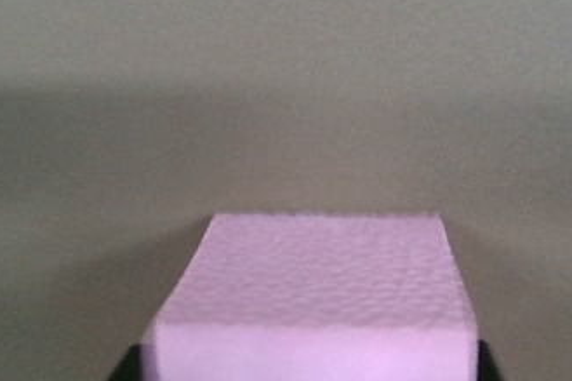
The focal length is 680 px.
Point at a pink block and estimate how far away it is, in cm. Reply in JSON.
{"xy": [310, 343], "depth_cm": 12.6}
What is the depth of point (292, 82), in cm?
16.9
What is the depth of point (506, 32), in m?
0.166
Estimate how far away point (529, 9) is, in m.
0.165
